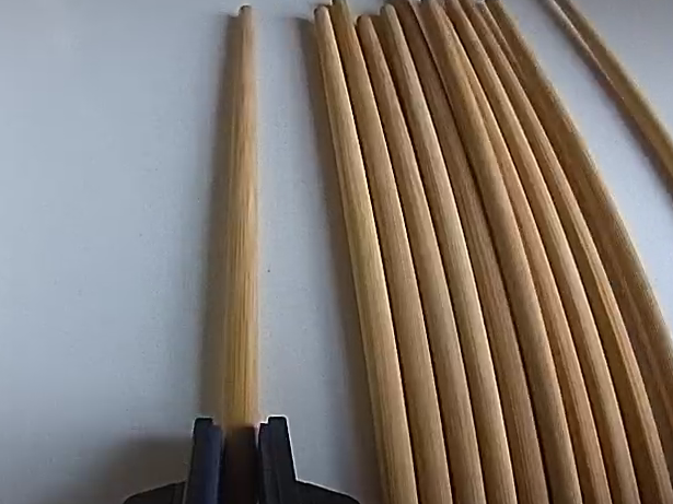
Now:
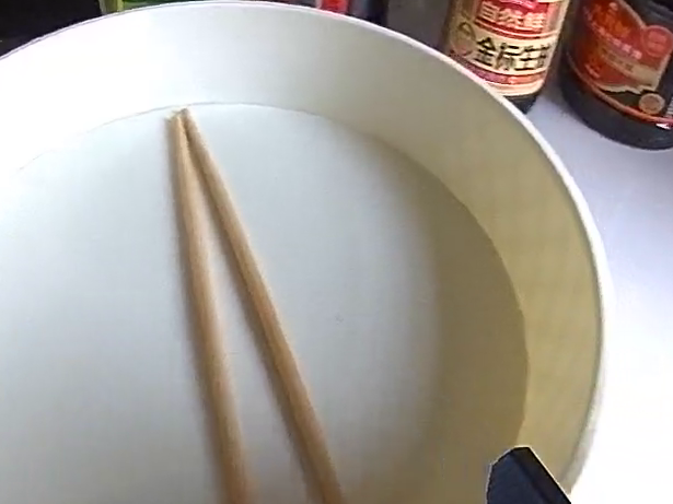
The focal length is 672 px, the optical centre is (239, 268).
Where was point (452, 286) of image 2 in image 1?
out of view
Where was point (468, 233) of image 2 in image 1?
out of view
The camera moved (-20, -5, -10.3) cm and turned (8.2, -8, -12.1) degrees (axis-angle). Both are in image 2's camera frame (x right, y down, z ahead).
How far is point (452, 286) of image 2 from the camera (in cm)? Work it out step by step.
Match in image 1: out of view, so can't triangulate
Depth ~ 27.6 cm
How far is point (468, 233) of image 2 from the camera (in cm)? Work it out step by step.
Match in image 1: out of view, so can't triangulate
Depth ~ 29.2 cm
